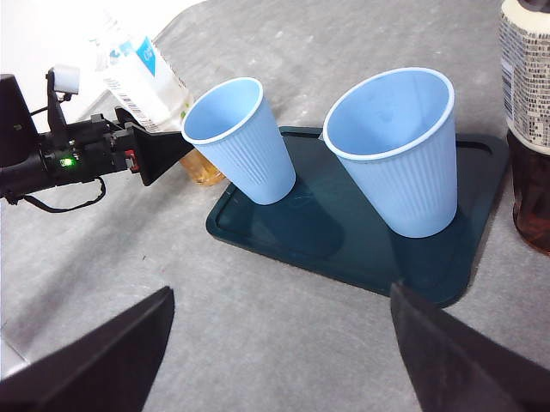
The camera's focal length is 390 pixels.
the blue cup near (388, 129) breadth: 7.5 centimetres
the blue cup near (388, 129) maximum length: 11.8 centimetres
closer one (the tray near (323, 229), the blue cup near (388, 129)): the blue cup
sensor-to-bottle near (524, 17) distance: 15.2 centimetres
